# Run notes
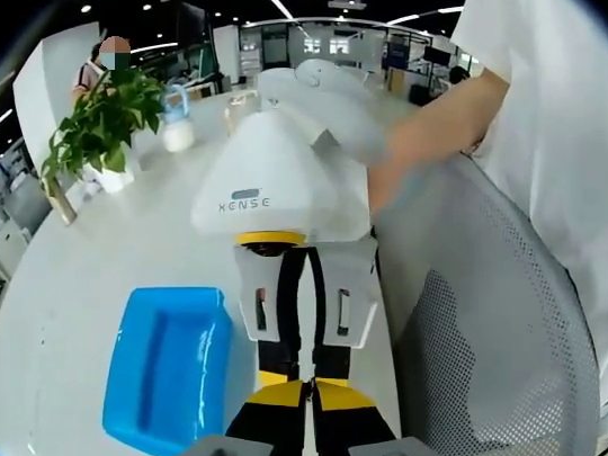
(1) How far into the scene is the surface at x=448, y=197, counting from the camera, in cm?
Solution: The depth is 24.2 centimeters.
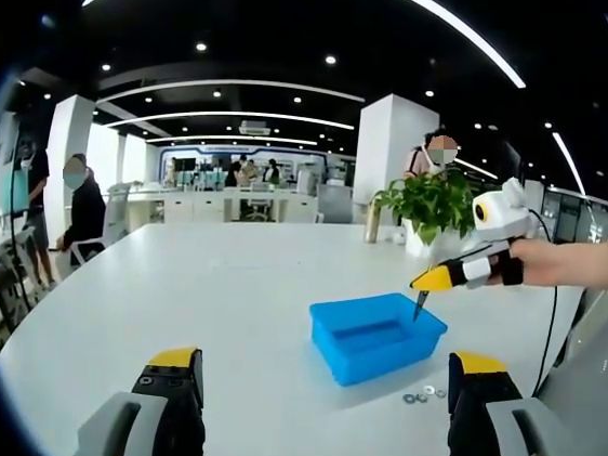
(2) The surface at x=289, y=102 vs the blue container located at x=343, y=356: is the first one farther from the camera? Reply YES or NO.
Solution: YES
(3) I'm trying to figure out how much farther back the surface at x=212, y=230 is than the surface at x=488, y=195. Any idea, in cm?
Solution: About 71.8 centimeters further away.
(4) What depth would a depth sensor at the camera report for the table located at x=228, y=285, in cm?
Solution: About 46.5 centimeters.
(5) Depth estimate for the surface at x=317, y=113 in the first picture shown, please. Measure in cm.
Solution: 7.3 centimeters, roughly.
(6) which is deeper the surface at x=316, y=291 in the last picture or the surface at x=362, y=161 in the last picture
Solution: The surface at x=362, y=161 in the last picture, by depth.
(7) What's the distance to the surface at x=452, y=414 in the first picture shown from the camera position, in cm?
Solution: 14.4 centimeters.
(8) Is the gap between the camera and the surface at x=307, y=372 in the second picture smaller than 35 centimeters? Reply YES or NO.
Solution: YES
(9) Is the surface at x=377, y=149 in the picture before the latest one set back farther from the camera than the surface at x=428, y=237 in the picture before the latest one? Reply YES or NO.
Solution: NO
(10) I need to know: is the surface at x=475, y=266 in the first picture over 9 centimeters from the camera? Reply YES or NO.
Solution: YES
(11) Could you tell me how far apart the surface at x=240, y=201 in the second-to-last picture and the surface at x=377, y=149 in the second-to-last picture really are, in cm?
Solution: approx 4.9 centimeters
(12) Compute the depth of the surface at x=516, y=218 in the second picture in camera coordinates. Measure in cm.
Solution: Maybe 18.3 centimeters.
